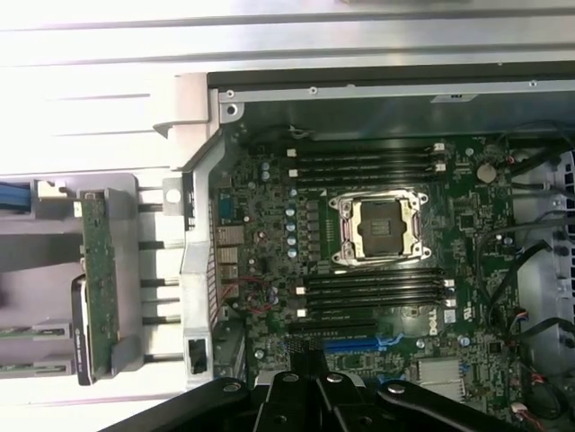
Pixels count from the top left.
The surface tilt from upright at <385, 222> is 89 deg.
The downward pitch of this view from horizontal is 88 deg.
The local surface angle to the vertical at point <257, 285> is 83 deg.
